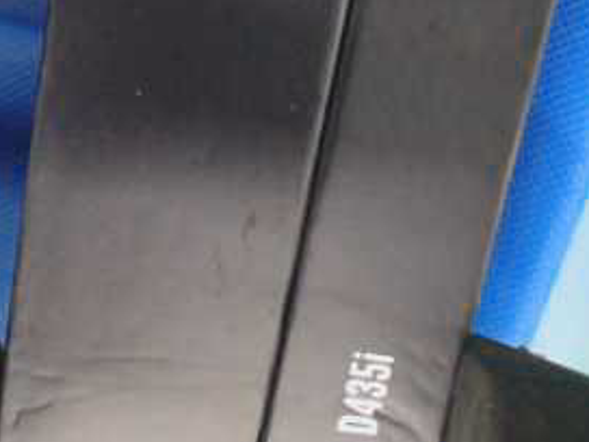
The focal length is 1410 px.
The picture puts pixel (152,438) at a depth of 16.1 centimetres.
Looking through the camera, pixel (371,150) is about 15.1 centimetres away.
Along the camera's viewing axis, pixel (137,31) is 14.4 centimetres out.
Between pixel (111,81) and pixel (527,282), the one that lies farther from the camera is pixel (527,282).
